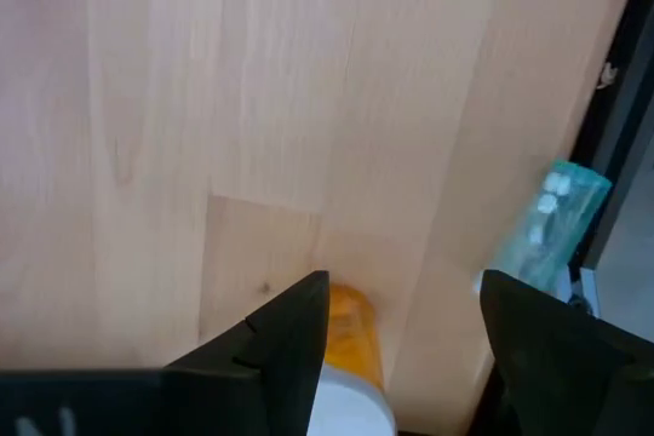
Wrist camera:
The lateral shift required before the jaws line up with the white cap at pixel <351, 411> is 0.015 m to the left.
